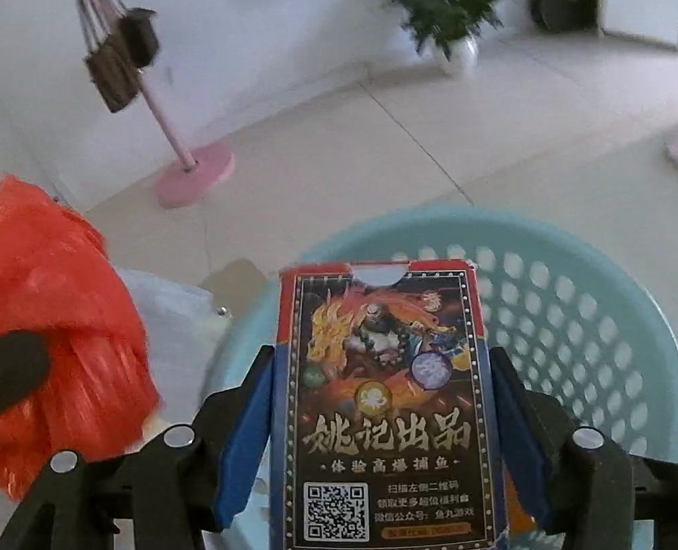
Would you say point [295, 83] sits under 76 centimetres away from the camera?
no
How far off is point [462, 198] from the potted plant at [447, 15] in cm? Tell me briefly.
~77 centimetres
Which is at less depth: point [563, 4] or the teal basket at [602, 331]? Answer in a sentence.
Pretty sure it's the teal basket at [602, 331].
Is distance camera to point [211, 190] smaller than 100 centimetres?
no
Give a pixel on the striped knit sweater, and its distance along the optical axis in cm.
I can't spot any striped knit sweater.
